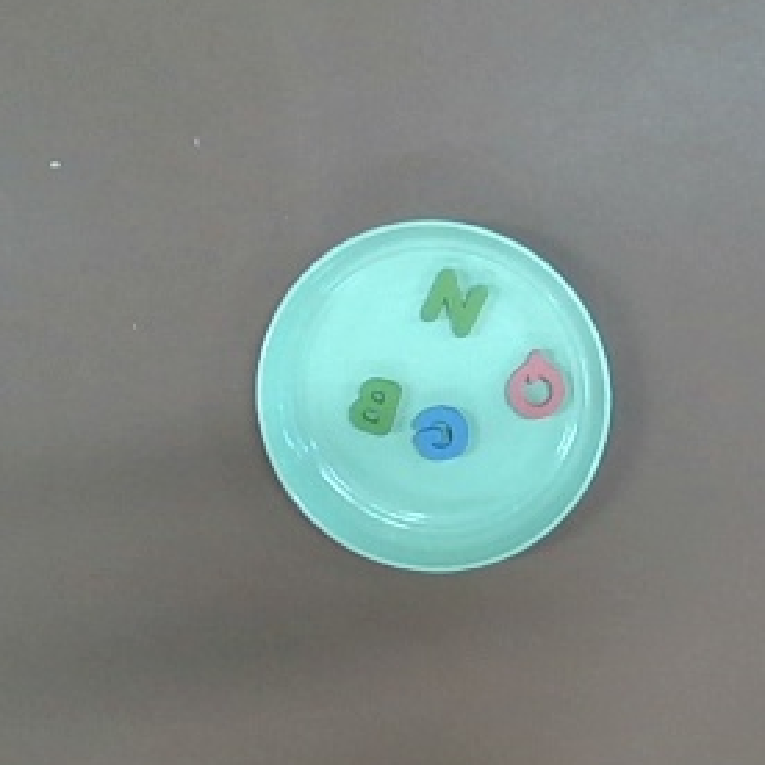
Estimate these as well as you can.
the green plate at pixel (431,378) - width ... 19.5 centimetres
